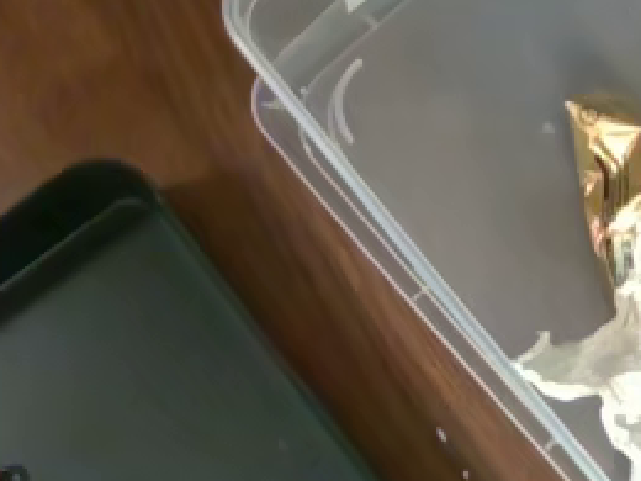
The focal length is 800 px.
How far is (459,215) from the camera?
35.1 centimetres

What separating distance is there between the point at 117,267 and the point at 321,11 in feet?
0.457

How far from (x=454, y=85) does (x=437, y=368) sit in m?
0.127

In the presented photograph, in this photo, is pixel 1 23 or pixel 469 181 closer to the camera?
pixel 469 181

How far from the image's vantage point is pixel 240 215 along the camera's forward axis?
36.0 cm

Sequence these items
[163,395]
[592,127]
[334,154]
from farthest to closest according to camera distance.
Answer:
[163,395] > [592,127] > [334,154]

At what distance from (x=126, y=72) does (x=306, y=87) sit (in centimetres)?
8.1

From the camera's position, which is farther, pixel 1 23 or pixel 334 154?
pixel 1 23

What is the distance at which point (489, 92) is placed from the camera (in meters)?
0.356

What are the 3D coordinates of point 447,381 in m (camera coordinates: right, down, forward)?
(0.056, 0.061, 0.344)

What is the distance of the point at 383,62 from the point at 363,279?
98mm

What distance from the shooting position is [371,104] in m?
0.359

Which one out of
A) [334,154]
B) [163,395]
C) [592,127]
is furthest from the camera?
[163,395]

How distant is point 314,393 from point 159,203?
10.3 centimetres

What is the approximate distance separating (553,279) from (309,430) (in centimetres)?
12.3

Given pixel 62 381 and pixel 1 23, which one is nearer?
pixel 62 381

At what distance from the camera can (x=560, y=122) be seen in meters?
0.351

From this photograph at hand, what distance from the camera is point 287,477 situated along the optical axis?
1.124 ft

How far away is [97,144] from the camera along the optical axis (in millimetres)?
369

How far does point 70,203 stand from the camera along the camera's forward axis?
342mm

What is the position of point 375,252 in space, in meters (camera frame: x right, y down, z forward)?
(0.025, 0.005, 0.352)

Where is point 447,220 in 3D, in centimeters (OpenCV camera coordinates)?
(5.7, -0.9, 35.1)

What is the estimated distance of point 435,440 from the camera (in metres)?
0.342
